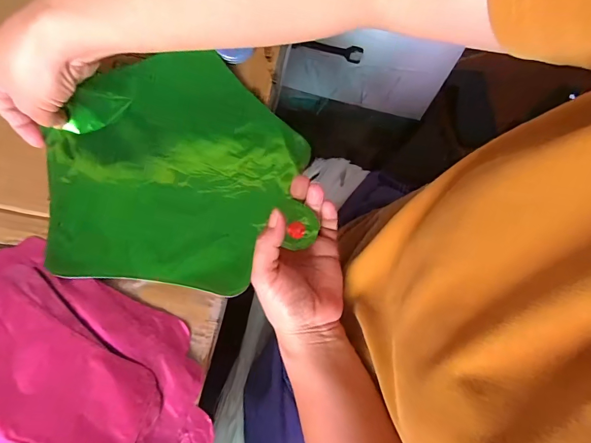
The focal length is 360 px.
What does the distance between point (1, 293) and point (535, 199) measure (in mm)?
366

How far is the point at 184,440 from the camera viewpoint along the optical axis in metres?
0.27

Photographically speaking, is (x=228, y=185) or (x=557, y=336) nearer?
(x=557, y=336)

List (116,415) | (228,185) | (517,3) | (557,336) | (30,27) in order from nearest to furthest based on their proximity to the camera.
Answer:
(557,336)
(517,3)
(30,27)
(116,415)
(228,185)

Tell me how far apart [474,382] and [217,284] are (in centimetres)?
19.3

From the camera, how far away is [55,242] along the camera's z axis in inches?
11.47

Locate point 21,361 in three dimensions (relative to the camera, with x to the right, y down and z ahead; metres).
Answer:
(-0.208, 0.106, 0.260)

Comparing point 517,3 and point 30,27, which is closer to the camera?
point 517,3

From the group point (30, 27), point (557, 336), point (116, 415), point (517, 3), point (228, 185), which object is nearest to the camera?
point (557, 336)

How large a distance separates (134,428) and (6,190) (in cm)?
23.1

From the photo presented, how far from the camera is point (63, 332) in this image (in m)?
0.27

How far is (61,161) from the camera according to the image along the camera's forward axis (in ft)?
1.02

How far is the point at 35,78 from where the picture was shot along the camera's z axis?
23.7 cm

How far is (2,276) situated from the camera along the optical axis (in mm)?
278

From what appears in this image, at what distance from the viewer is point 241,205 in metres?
0.32

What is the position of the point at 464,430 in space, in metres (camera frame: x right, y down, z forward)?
(0.073, 0.092, 0.163)

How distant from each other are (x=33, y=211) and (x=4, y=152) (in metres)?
0.07

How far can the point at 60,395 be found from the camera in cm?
25.6

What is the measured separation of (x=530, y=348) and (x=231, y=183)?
0.24 m

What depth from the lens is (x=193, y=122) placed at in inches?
13.12

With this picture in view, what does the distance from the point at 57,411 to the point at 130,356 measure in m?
0.06

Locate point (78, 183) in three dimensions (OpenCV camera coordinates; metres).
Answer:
(-0.195, -0.034, 0.310)

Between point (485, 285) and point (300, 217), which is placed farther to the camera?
point (300, 217)
